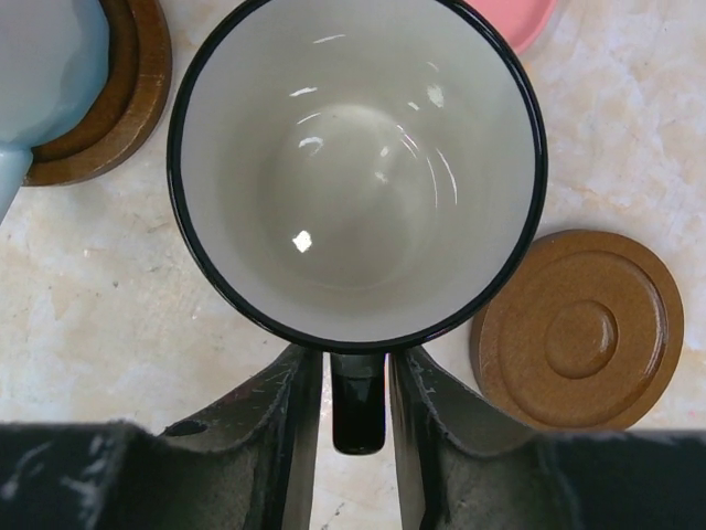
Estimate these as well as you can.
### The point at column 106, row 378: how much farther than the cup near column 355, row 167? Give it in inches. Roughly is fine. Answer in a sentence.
From the camera, the point at column 106, row 378 is more distant than the cup near column 355, row 167 by 3in.

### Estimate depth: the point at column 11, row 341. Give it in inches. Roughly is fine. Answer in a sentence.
The depth at the point at column 11, row 341 is 8in.

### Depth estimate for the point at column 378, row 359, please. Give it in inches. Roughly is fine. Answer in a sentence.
The photo places the point at column 378, row 359 at a depth of 5in.

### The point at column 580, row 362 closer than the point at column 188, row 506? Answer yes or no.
No.

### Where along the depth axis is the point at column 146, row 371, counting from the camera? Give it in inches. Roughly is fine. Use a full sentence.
The camera's distance to the point at column 146, row 371 comes out to 9in.

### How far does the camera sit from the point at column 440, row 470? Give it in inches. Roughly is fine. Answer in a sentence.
Relative to the camera, the point at column 440, row 470 sits at a depth of 2in.

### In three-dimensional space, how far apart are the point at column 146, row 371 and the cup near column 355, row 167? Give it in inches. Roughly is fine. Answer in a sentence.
The point at column 146, row 371 and the cup near column 355, row 167 sit about 6in from each other.

